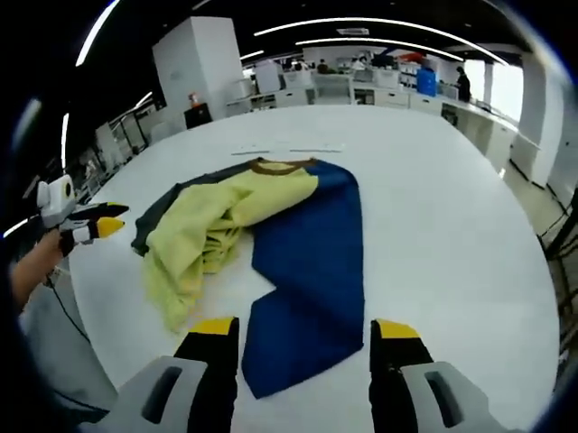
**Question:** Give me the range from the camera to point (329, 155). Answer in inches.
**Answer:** Approximately 14.6 inches.

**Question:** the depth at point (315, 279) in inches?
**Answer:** Around 7.0 inches.

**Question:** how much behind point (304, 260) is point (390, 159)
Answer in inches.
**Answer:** I'd say 5.4 inches.

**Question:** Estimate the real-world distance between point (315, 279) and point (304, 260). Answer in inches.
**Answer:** That's roughly 1.0 inches.

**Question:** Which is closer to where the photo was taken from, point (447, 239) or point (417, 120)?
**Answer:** point (447, 239)

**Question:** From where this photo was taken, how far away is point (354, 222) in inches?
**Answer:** About 9.0 inches from the camera.

